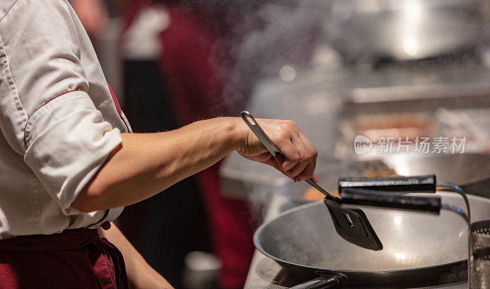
<question>How far apart, point to point, are the spatula handle near (275,149) and the black wok handle near (391,199), in meters? Leave out the unit.</question>
<answer>0.24</answer>
<question>Need to know how long the black wok handle near (391,199) is before moving on. Answer in meters. Leave out the unit.</question>
<answer>0.14</answer>
<question>How long does the spatula handle near (275,149) measure from end to end, in meters? Leave out the unit.</question>
<answer>0.21</answer>
<question>Give an estimate of the overall length of the black spatula. Answer in meters. Leave out the unit.</question>
<answer>0.32</answer>
<question>To grasp the black wok handle near (391,199), what opening width is needed, in meters? Leave out the unit.</question>
<answer>0.02</answer>
